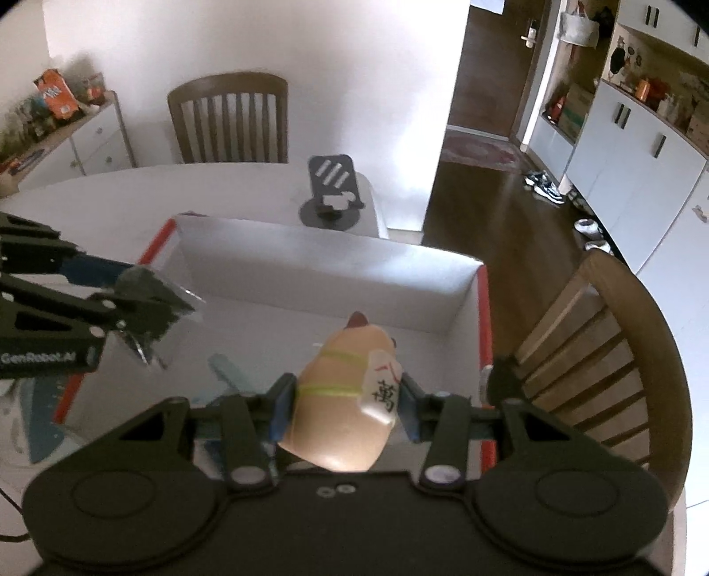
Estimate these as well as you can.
farther from viewpoint pixel (x=488, y=53) vs pixel (x=335, y=555)	pixel (x=488, y=53)
pixel (x=281, y=140) camera distance	104 cm
measured depth of the box seen at (x=403, y=284)	29 cm
